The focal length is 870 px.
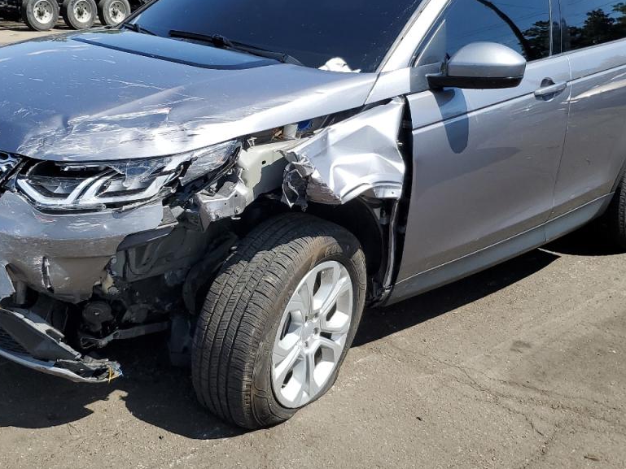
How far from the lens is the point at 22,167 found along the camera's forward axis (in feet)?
9.08

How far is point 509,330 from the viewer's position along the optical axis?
14.3ft

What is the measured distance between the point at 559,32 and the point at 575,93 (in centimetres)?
32

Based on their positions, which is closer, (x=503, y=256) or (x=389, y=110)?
(x=389, y=110)

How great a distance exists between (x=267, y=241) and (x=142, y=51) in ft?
3.73

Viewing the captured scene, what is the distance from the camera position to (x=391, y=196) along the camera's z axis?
3.32 metres

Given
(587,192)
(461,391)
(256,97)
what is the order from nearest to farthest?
1. (256,97)
2. (461,391)
3. (587,192)

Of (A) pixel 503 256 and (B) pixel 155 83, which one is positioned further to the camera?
(A) pixel 503 256

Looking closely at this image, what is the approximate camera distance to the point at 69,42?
12.7 feet

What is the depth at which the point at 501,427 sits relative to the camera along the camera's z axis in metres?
3.47

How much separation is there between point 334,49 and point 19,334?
5.58 feet

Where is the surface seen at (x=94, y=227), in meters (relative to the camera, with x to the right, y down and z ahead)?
(-0.69, -0.02, 2.72)

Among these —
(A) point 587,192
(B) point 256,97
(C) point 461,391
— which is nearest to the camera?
(B) point 256,97

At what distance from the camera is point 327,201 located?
3.07m

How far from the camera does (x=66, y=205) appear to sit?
2.72 meters

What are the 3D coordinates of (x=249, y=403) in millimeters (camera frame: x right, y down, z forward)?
(-225, 597, 3115)

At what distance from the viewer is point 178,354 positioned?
322cm

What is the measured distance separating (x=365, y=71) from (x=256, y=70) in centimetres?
43

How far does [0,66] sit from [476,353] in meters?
2.43

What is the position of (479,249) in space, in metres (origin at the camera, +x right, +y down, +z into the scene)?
(0.76, 0.07, 4.03)

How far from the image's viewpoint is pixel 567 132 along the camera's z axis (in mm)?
4315

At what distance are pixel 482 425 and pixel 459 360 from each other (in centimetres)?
56

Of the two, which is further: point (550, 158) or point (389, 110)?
point (550, 158)
